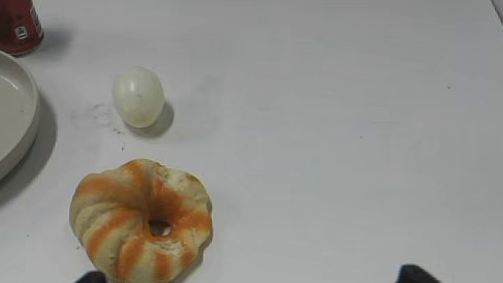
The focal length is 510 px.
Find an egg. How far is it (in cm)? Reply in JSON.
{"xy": [138, 98], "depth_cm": 45.7}
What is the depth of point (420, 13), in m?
0.603
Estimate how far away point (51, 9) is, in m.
0.616
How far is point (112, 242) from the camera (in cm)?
36.6
